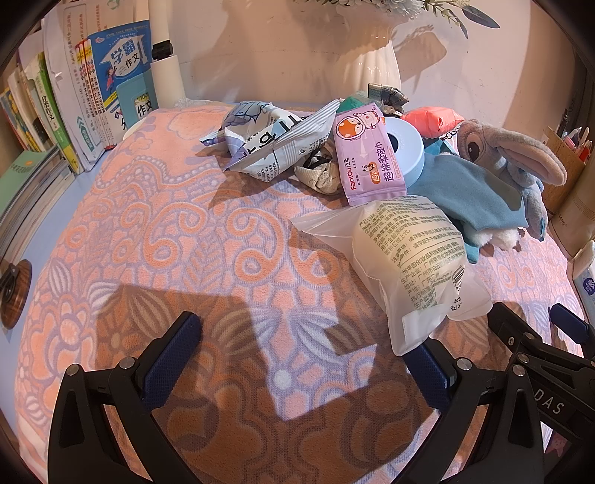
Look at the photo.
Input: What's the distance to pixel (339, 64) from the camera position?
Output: 8.5 inches
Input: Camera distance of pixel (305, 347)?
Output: 3.9 inches
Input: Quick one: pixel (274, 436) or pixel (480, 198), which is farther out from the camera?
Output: Pixel (480, 198)
